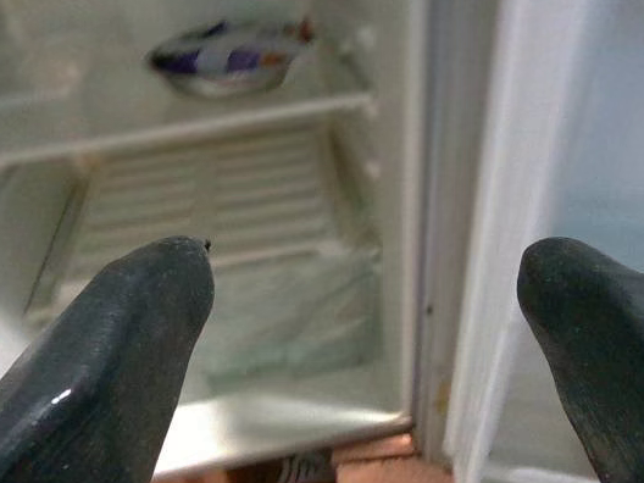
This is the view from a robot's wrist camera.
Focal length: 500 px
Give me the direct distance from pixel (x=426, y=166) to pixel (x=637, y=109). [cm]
Approx. 14 cm

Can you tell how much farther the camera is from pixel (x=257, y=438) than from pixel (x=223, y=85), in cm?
Approx. 20 cm

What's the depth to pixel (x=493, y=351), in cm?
Approx. 33 cm

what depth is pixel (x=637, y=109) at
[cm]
Approx. 26 cm

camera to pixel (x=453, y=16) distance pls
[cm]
Approx. 27 cm

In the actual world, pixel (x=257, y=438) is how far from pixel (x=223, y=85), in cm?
Approx. 44 cm

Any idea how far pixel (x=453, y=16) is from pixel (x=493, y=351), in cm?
Approx. 22 cm

